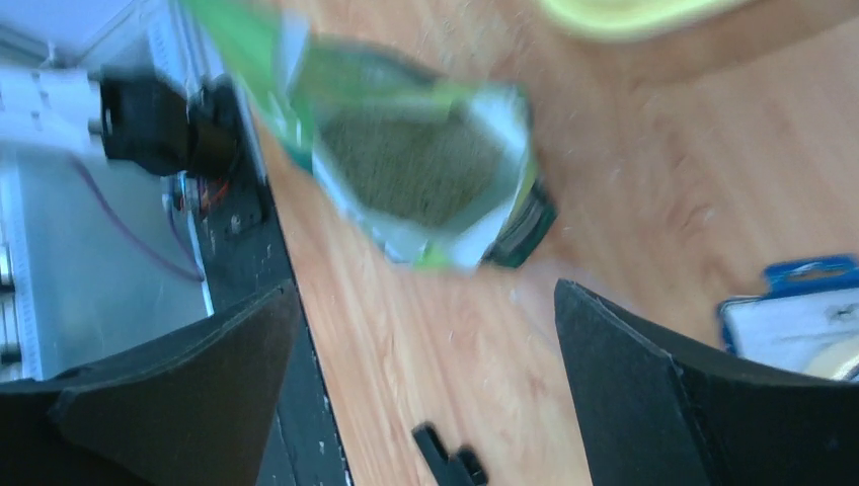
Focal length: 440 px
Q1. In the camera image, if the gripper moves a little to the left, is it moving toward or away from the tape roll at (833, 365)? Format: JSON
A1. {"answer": "away from"}

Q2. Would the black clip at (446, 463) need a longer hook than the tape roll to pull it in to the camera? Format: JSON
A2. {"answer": "yes"}

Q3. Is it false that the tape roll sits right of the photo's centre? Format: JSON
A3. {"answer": "no"}

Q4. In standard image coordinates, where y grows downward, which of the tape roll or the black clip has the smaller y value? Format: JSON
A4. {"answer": "the tape roll"}

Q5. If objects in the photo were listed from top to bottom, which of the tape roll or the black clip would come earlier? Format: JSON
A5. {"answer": "the tape roll"}

